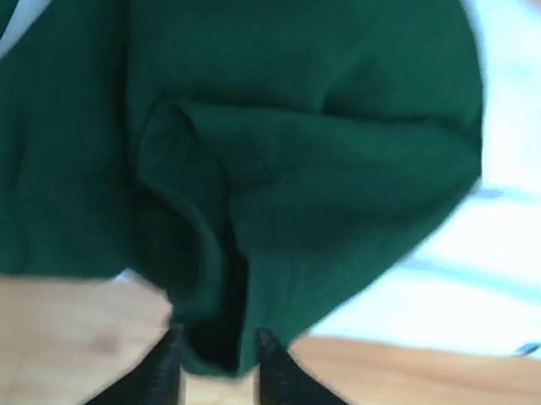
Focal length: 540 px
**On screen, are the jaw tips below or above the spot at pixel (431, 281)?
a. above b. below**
b

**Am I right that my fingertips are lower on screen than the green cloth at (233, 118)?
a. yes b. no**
a

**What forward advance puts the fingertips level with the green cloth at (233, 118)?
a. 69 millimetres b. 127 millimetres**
b

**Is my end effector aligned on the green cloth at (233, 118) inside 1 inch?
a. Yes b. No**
a

